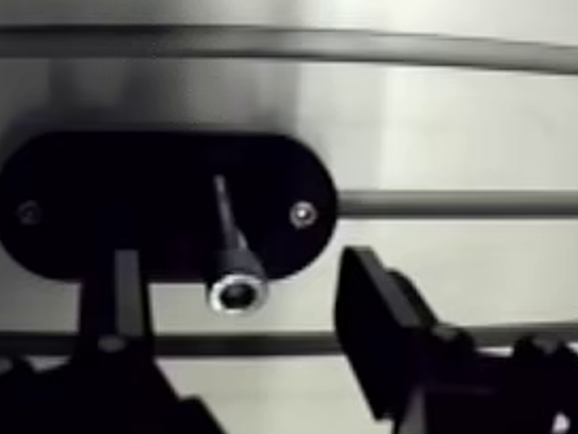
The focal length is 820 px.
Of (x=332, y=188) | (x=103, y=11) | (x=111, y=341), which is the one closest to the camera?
(x=111, y=341)

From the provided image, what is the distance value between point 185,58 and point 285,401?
12.4 centimetres

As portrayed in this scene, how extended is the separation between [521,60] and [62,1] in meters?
0.148

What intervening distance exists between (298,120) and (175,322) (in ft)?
0.252

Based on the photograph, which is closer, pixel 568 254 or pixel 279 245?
pixel 279 245

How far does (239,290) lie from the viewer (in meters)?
0.208

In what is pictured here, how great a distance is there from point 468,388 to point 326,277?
5.75 inches

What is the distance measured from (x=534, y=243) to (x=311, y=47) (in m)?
0.106

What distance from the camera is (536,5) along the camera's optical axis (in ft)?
0.820

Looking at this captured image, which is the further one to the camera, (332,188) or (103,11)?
(332,188)

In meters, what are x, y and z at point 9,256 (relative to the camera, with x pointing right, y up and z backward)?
(-0.087, -0.013, -0.245)

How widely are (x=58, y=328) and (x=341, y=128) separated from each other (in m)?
0.111

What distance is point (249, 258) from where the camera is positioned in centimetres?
20.8

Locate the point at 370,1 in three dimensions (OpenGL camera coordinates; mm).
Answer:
(26, 64, -239)

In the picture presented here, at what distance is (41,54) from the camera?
0.744 ft

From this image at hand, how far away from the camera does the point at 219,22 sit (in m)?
0.232

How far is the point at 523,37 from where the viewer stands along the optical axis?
0.828 ft

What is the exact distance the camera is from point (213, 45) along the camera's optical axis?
23.9 centimetres

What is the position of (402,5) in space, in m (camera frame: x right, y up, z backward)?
(0.036, 0.063, -0.241)

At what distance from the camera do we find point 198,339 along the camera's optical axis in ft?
0.893

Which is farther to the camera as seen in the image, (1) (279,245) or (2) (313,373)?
(2) (313,373)

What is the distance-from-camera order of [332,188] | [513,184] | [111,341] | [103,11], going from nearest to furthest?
[111,341] < [103,11] < [332,188] < [513,184]

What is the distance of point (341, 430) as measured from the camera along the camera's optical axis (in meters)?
0.292
